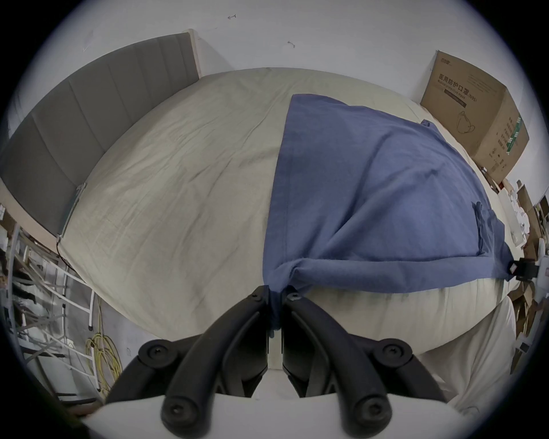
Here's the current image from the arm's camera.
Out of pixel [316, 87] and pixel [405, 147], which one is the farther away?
pixel [316, 87]
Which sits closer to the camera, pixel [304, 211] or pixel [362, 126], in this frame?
pixel [304, 211]
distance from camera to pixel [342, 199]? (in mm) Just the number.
173
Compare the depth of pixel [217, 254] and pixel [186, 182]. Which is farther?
pixel [186, 182]
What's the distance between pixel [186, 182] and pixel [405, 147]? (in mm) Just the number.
401
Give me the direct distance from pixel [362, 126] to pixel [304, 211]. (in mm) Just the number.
255
